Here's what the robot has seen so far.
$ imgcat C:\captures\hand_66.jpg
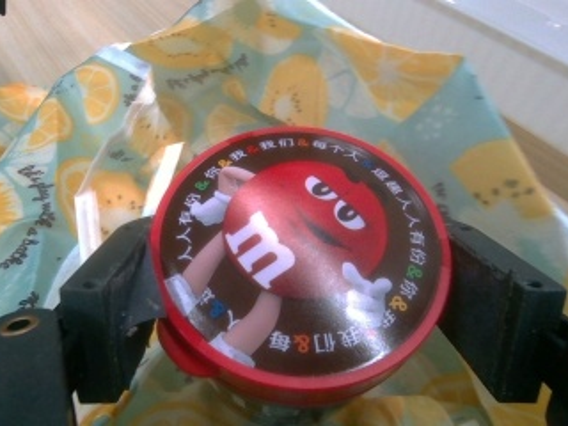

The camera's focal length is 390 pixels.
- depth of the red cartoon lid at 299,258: 79 mm
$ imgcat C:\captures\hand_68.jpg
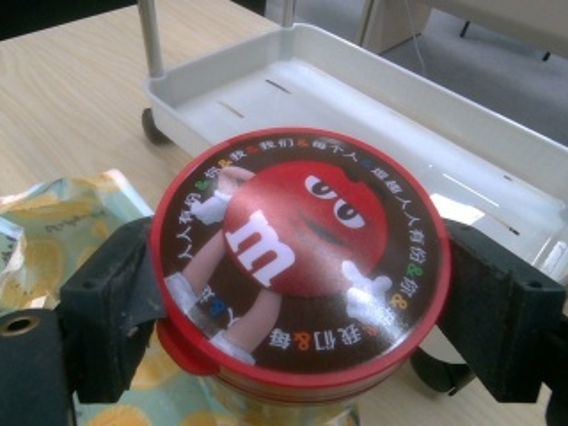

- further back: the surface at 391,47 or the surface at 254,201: The surface at 391,47
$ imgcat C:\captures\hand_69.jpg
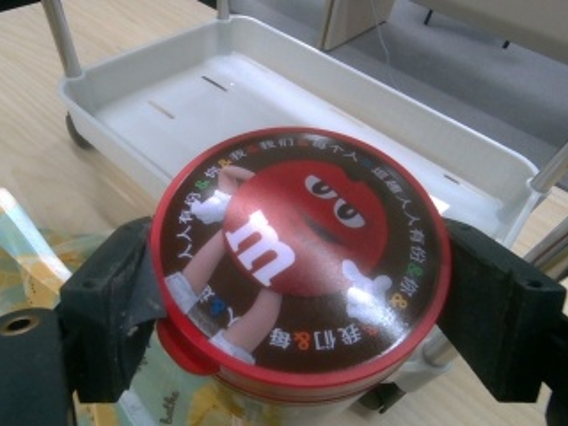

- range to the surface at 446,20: 2038 mm
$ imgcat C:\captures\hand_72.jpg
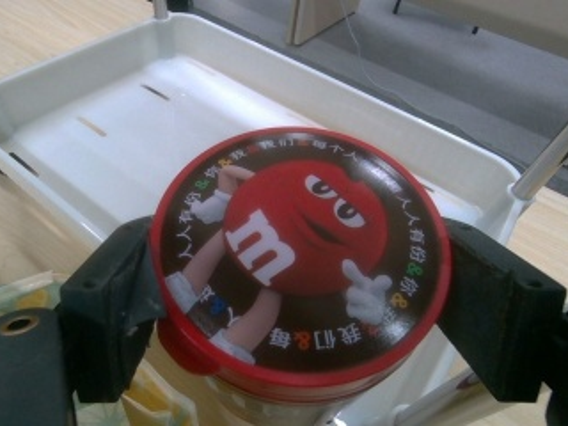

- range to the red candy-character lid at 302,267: 78 mm
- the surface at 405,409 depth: 142 mm
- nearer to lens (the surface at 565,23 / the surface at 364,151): The surface at 364,151
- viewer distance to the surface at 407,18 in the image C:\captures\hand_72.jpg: 1932 mm
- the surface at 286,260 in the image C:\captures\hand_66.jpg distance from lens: 79 mm
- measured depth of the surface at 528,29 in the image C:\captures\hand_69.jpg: 1245 mm
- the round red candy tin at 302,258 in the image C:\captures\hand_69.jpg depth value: 80 mm
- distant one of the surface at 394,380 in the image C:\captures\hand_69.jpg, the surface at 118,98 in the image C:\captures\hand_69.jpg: The surface at 118,98 in the image C:\captures\hand_69.jpg
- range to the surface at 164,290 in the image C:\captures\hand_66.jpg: 75 mm
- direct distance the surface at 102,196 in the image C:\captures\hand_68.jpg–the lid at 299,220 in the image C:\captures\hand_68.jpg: 151 mm
